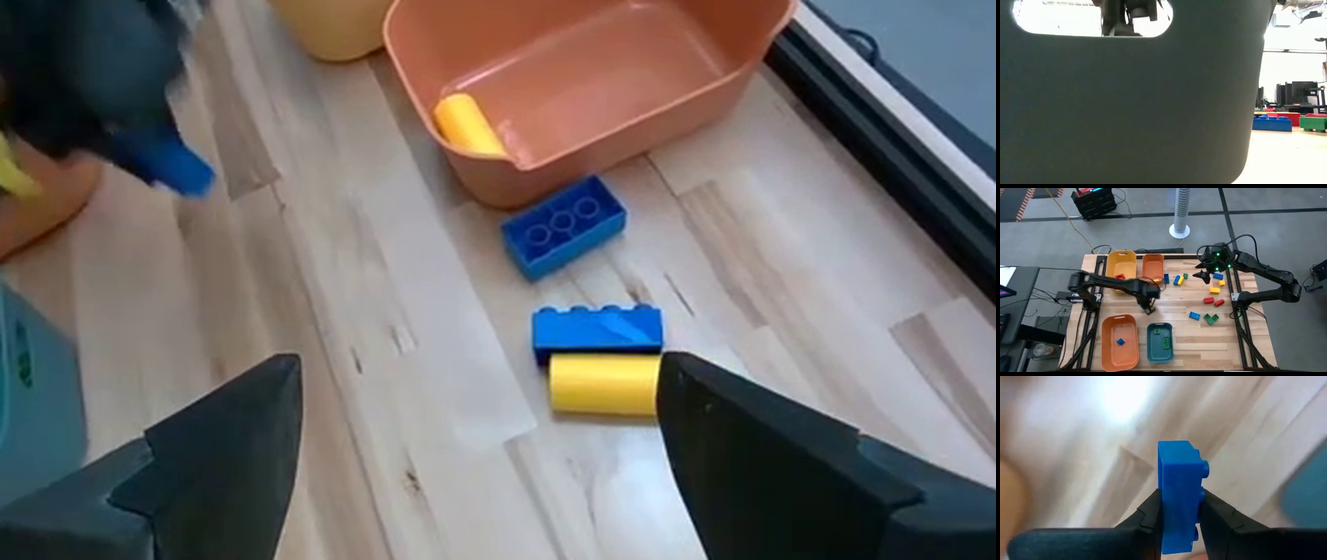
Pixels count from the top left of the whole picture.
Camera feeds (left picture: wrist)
the yellow block at pixel x=464, y=124 distance along gripper axis - 318 millimetres
